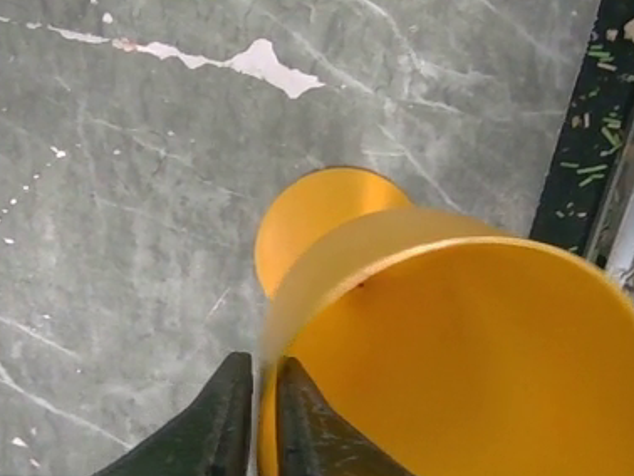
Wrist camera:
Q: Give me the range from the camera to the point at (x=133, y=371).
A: 29.8 cm
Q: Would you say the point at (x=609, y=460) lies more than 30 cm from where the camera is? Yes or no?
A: no
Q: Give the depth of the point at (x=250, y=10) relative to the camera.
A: 27.2 cm
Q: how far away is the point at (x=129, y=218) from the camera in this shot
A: 28.5 cm
